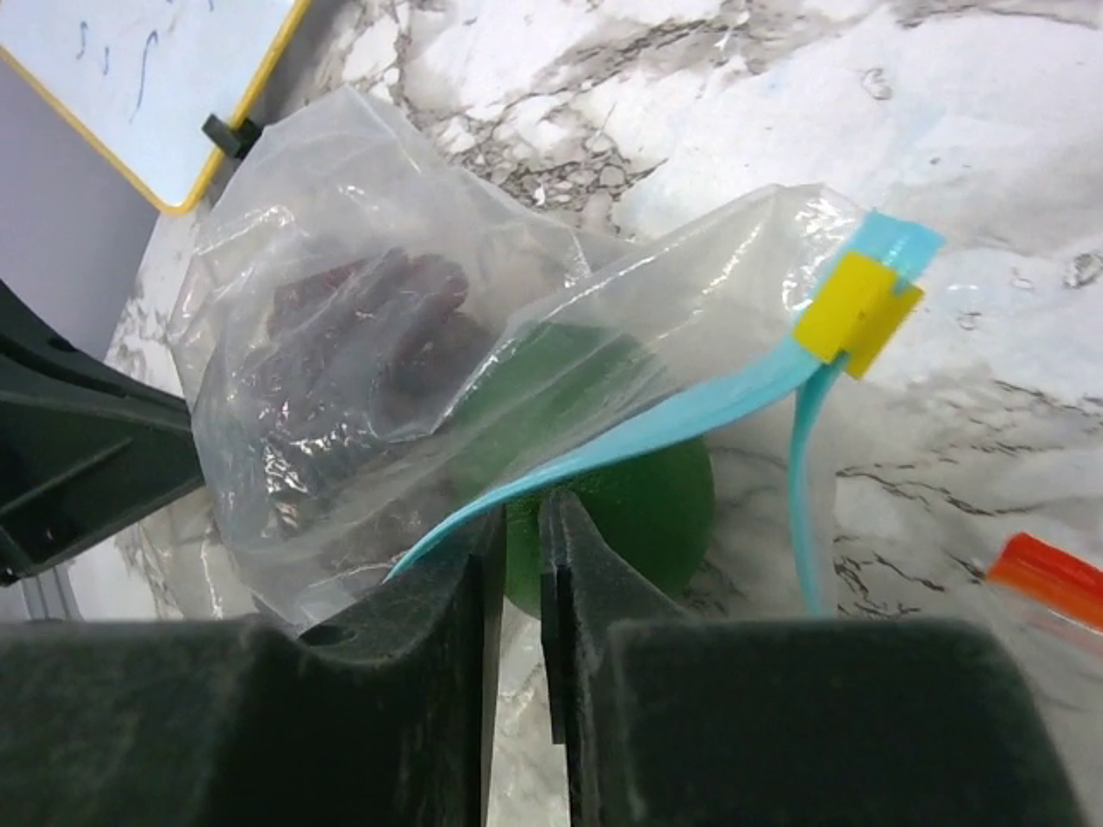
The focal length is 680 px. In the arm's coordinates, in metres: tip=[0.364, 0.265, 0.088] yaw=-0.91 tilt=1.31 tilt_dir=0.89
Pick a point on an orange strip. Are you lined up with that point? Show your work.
Orange strip: pixel (1031, 567)
Where the gripper would land if lowered straight down: (684, 539)
Error right in the picture ≈ 0.087 m
Error up in the picture ≈ -0.020 m
Picture right, in the arm's axes = (cos(yaw), sin(yaw)) = (cos(-0.91), sin(-0.91)) = (0.614, -0.790)
Picture up, in the arm's axes = (-sin(yaw), cos(yaw)) = (0.790, 0.614)
Move = error right × picture right + error up × picture up = 0.087 × (0.614, -0.790) + (-0.020) × (0.790, 0.614) = (0.038, -0.081) m
Goal = tip + move = (0.364, 0.265) + (0.038, -0.081) = (0.402, 0.184) m
Length of the move = √(0.038² + (-0.081)²) = 0.089 m
Lined up (within 0.02 m)? 0.089 ≥ 0.02, so no
